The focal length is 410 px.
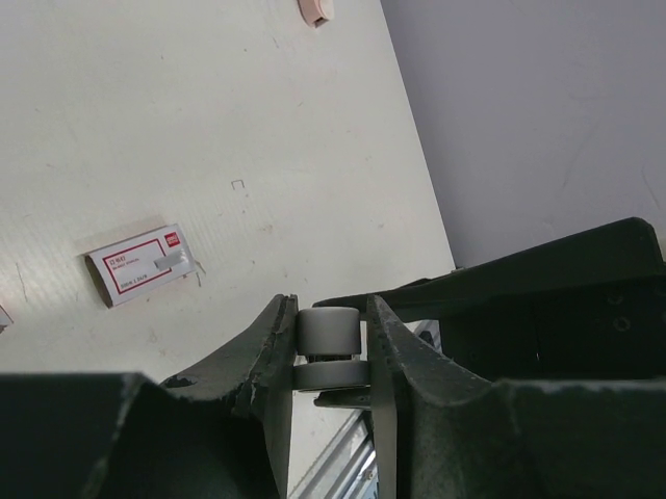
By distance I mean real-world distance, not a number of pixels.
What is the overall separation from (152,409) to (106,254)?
269mm

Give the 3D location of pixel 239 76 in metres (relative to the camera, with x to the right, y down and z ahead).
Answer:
(-0.091, -0.172, 0.394)

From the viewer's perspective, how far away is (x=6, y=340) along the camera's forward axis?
0.23 m

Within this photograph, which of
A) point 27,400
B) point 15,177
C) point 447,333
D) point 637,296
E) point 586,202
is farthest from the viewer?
point 586,202

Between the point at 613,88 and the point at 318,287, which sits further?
the point at 613,88

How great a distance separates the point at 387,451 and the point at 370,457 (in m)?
0.47

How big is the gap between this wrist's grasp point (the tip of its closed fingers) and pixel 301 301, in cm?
28.1

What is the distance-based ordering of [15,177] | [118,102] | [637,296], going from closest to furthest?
[637,296] < [15,177] < [118,102]

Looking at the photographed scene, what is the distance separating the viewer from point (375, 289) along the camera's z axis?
1.765ft

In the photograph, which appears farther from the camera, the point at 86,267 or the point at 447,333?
the point at 86,267

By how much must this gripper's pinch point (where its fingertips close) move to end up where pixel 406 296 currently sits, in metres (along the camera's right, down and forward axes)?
(0.028, -0.001, 0.011)

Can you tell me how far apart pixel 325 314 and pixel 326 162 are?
1.233 ft

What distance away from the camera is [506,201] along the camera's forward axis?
0.70 meters

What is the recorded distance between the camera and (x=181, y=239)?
0.31 m

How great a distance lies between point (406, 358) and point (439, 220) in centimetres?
66.7

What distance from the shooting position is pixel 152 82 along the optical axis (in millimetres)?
322

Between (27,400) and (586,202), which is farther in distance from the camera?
(586,202)

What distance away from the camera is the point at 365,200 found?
54.4cm

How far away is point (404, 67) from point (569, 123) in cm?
27.8

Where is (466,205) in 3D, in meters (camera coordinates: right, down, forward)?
(0.242, -0.088, 0.739)

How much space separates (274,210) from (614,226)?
0.31m

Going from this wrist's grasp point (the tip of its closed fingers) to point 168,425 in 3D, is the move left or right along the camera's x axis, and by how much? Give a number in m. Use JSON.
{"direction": "left", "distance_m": 0.016}

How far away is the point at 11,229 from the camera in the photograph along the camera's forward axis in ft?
0.79

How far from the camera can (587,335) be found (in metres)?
0.16

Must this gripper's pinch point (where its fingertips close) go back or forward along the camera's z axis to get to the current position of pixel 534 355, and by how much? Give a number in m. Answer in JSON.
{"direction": "forward", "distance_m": 0.020}

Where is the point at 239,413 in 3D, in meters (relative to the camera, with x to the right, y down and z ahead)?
(-0.012, 0.021, 0.054)

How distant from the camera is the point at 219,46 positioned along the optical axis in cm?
37.9
